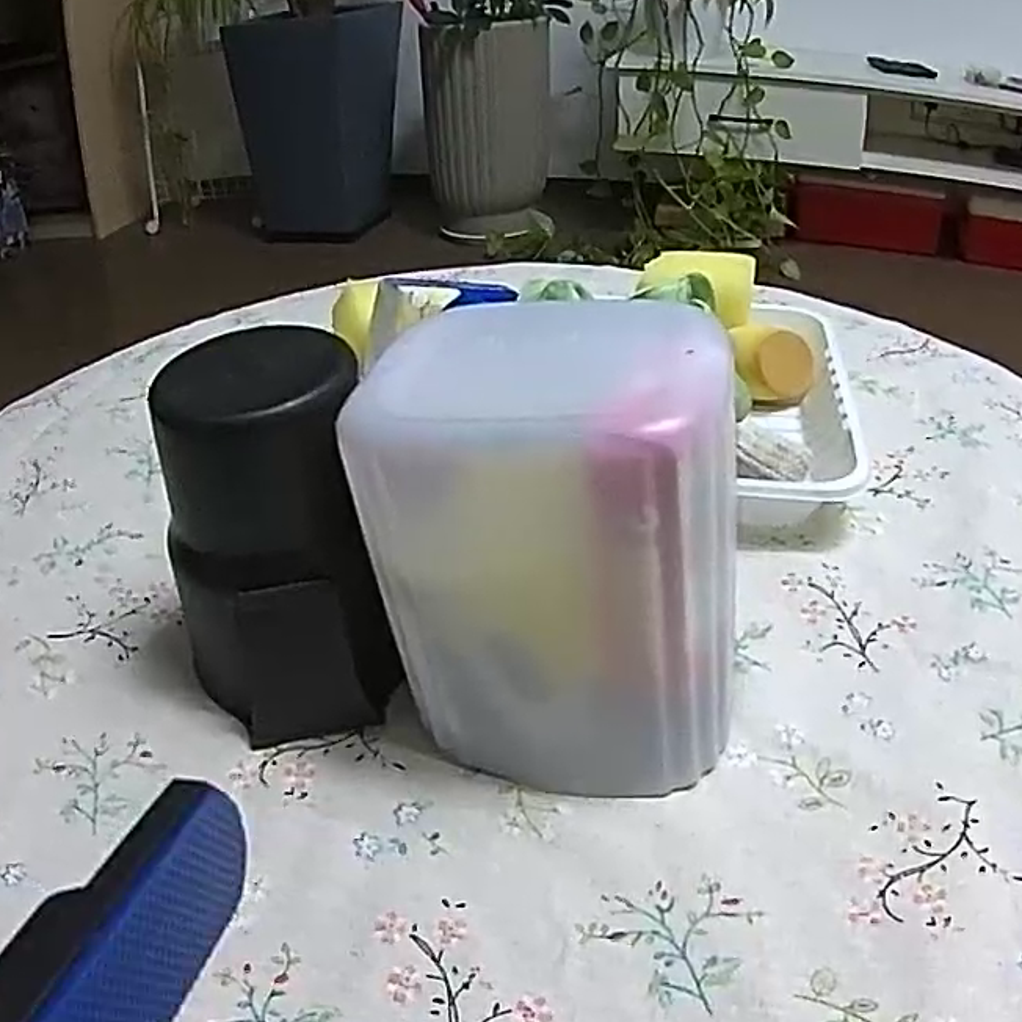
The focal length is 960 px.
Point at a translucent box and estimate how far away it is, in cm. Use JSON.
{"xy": [546, 521], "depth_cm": 24.1}
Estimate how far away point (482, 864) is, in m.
0.267
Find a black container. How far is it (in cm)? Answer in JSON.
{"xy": [257, 492], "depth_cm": 26.7}
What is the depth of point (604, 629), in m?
0.256
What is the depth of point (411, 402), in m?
0.247
